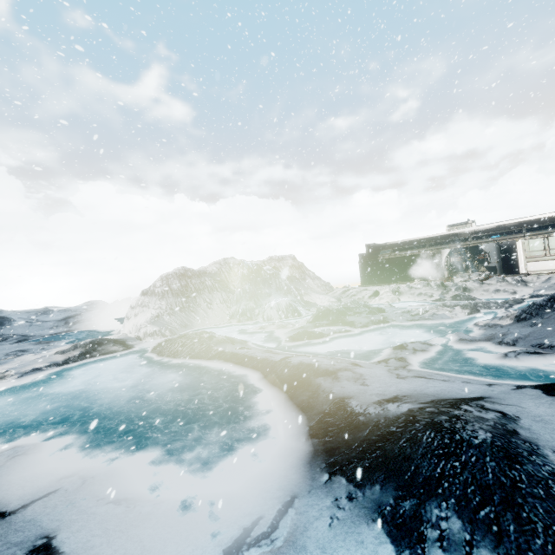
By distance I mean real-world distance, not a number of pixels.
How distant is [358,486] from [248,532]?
152 centimetres

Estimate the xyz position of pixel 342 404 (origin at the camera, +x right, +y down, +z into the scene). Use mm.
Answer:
(1370, 2659, 5809)

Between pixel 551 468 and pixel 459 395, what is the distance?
239 centimetres

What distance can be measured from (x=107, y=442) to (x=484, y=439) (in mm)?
7377

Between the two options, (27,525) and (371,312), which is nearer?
(27,525)

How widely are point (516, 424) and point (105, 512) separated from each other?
6.10 m

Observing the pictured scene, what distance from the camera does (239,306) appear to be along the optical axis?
23.5m

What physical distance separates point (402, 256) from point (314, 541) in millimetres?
28492

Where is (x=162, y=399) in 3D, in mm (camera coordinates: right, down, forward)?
(-3633, 3852, 8773)

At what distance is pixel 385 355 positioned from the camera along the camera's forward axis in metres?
9.52

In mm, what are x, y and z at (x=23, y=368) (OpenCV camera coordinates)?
(-12190, 4397, 13336)

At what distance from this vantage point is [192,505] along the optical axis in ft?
13.6

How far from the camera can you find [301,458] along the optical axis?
4.74 meters

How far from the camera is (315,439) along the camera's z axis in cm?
512

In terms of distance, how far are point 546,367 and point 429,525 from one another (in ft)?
23.3

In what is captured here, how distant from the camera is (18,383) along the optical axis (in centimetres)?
1173

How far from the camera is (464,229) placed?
26.9 meters

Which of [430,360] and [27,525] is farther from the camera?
[430,360]

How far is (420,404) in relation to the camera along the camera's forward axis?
504 centimetres

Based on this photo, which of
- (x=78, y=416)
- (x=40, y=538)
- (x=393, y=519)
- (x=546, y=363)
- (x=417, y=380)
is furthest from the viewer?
(x=78, y=416)

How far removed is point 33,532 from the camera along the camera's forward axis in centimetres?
380

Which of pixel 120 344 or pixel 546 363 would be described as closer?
pixel 546 363

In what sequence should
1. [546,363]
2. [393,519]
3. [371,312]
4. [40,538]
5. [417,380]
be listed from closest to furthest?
[393,519] < [40,538] < [417,380] < [546,363] < [371,312]
